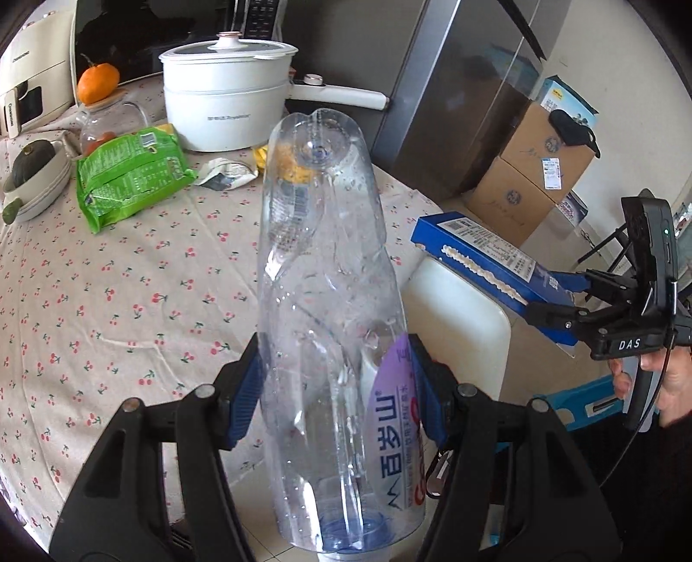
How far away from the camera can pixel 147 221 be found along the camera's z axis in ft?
0.903

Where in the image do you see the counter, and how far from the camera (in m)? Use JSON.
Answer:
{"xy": [108, 303], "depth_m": 0.203}

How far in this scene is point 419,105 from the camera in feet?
1.444

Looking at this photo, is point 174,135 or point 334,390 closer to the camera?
point 334,390

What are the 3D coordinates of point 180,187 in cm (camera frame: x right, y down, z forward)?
(-20.7, -11.3, 30.0)

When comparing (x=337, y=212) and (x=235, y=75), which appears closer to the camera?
(x=337, y=212)

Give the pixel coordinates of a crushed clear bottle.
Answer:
(329,303)

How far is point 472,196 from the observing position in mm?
1027

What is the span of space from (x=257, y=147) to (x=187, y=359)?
1.180 ft

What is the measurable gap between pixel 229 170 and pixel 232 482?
0.368 metres

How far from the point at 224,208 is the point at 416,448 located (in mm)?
328

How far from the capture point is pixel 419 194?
424 mm

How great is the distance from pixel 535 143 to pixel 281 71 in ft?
3.110

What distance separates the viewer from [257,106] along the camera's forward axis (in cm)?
33.6

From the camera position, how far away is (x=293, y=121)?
0.157 meters

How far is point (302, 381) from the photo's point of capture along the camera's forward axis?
0.300 feet

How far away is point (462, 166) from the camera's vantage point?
0.834 m

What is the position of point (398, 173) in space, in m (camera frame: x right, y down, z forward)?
(0.152, -0.239, 0.598)

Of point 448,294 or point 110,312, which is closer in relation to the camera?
point 110,312
